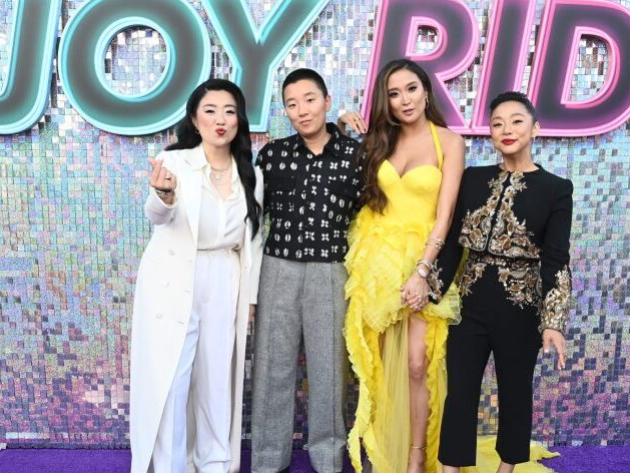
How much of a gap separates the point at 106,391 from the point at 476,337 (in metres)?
2.19

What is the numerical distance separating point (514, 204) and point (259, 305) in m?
1.29

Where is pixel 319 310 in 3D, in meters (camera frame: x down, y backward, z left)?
(0.36, -2.73, -0.02)

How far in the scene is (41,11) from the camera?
311 centimetres

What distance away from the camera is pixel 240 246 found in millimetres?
2771

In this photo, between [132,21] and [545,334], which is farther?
[132,21]

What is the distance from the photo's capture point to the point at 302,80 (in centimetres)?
260

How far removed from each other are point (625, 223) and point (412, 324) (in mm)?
1591

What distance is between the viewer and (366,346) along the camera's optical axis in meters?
2.68

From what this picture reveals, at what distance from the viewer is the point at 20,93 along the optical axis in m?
3.16

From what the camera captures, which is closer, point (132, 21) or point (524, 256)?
point (524, 256)

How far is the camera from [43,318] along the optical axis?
3316 millimetres

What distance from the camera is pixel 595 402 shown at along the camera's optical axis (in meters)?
3.36

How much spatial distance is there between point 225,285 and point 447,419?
120 cm

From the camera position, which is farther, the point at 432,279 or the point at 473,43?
the point at 473,43

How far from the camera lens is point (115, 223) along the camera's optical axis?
3.26 meters

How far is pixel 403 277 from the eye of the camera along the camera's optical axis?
2526 millimetres

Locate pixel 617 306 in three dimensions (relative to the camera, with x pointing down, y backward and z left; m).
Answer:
(0.42, -3.32, -1.81)

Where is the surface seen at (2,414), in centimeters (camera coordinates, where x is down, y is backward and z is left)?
(106, -336, 185)

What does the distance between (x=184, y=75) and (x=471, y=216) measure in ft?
5.70

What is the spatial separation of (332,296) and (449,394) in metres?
0.71
